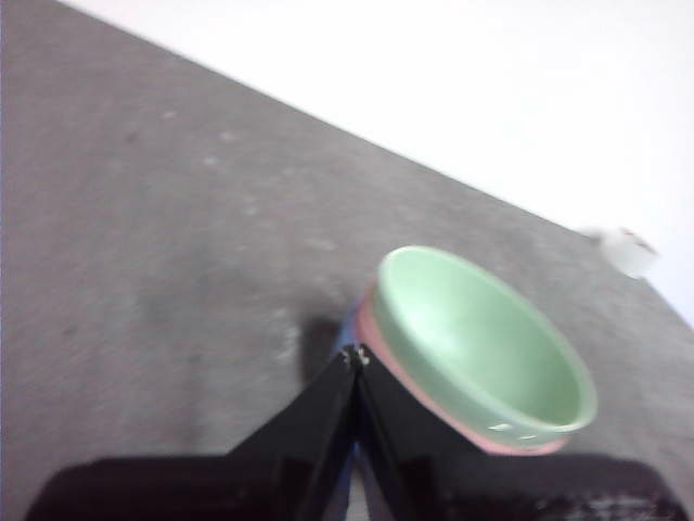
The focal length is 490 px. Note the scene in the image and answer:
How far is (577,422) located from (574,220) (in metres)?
0.926

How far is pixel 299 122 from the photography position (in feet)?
2.505

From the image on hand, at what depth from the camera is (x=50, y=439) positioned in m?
0.240

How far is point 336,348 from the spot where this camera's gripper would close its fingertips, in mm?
196

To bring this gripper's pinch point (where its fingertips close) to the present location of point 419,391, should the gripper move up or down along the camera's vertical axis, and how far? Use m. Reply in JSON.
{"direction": "down", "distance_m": 0.039}

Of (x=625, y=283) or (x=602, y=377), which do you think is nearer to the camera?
(x=602, y=377)

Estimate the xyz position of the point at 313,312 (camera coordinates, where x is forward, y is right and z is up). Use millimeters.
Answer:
(419, -35, -43)

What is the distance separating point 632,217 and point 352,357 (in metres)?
1.182

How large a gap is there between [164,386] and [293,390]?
8.7 cm

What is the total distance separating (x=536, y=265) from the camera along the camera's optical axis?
31.62 inches

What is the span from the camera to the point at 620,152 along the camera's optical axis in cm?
98.5

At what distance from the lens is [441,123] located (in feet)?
2.843

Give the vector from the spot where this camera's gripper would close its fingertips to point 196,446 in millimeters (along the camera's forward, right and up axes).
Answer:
(143, -88, -76)

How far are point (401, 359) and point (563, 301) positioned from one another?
1.858 feet

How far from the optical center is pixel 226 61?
732 mm

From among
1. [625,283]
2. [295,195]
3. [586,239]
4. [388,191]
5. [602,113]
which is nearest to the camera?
[295,195]

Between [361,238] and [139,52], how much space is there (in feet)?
1.278

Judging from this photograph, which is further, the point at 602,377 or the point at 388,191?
the point at 388,191

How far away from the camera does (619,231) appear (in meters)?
1.106

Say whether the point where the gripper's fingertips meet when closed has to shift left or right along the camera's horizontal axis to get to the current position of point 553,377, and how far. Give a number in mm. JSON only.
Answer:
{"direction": "right", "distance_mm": 130}

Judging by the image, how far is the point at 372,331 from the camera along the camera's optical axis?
0.273 meters

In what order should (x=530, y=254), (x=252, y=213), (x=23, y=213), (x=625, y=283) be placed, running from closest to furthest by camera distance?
(x=23, y=213) < (x=252, y=213) < (x=530, y=254) < (x=625, y=283)

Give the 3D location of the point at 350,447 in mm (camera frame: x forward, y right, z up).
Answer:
(117, -1, -44)

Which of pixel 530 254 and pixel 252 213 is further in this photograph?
pixel 530 254

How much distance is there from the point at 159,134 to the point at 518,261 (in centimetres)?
55.0

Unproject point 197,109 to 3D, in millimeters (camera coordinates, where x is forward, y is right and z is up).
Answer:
(612, -195, 188)

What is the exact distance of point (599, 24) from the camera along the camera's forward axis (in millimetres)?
801
